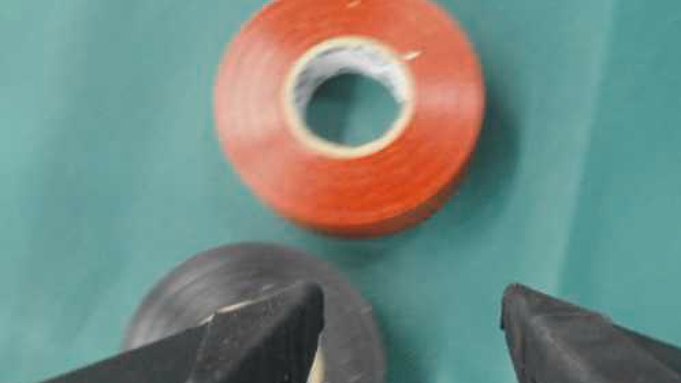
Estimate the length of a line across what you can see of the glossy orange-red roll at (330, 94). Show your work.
Real size ~ 7.4 cm
Edge pixels: (232, 45), (468, 163)
Size in the image = sqrt((468 - 232)**2 + (163 - 45)**2) = 264 px
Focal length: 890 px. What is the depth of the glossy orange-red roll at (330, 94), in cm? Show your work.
Depth = focal length * real size / size in the image = 890 * 7.4 / 264 = 24.9 cm
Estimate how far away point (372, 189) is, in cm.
24.0
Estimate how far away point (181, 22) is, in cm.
27.1
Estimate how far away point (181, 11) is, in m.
0.27
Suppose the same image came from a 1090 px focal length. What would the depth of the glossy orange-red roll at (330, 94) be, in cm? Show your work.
Depth = focal length * real size / size in the image = 1090 * 7.4 / 264 = 30.6 cm
